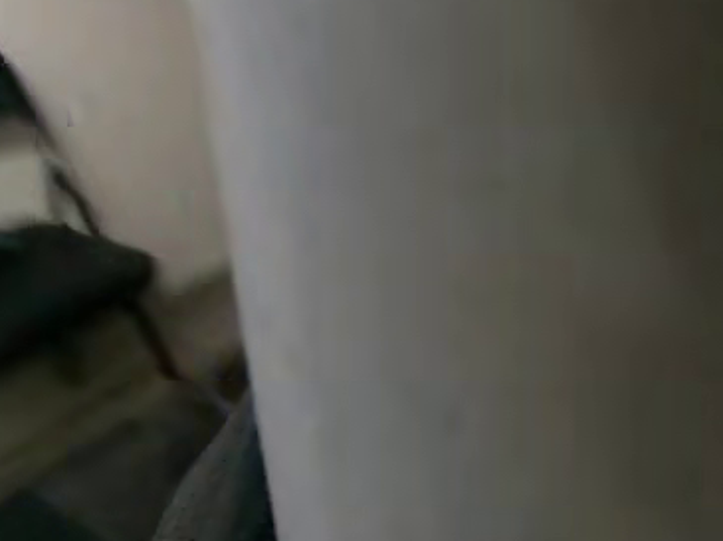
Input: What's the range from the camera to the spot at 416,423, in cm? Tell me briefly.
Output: 6.3 cm, roughly.
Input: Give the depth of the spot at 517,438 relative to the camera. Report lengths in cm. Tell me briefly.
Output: 6.1 cm or so.
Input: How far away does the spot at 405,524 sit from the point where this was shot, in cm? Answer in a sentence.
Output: I'd estimate 6.6 cm.
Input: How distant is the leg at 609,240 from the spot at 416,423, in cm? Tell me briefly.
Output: Best guess: 2.1 cm.
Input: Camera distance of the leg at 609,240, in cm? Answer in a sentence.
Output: It's roughly 5.6 cm from the lens.
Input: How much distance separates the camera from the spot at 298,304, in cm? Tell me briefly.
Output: Roughly 6.6 cm.
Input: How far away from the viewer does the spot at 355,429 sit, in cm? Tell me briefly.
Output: 6.5 cm, roughly.
